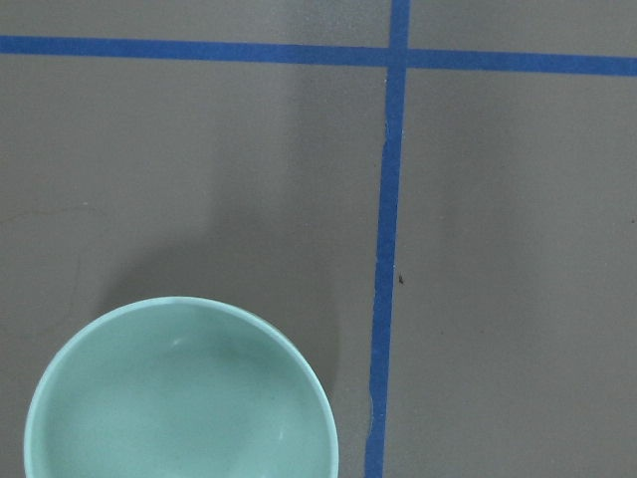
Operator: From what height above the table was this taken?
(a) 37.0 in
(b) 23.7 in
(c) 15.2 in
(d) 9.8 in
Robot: (d)
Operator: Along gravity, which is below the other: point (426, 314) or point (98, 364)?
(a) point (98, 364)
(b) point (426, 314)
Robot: (b)
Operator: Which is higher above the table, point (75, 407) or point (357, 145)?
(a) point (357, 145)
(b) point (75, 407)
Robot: (b)
